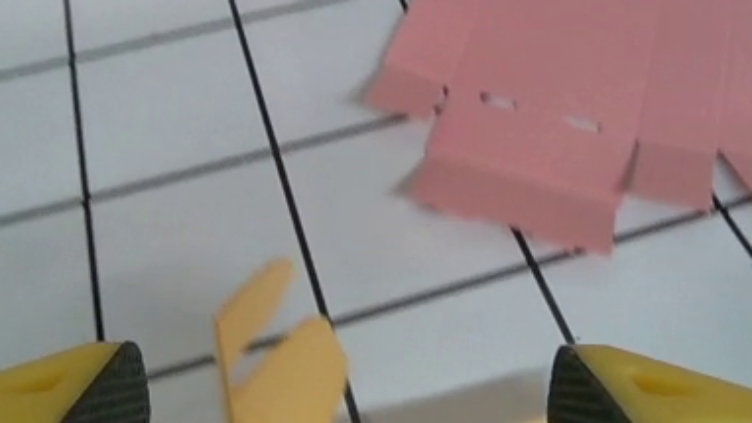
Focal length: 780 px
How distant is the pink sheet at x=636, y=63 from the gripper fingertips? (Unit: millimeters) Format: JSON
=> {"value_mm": 383}
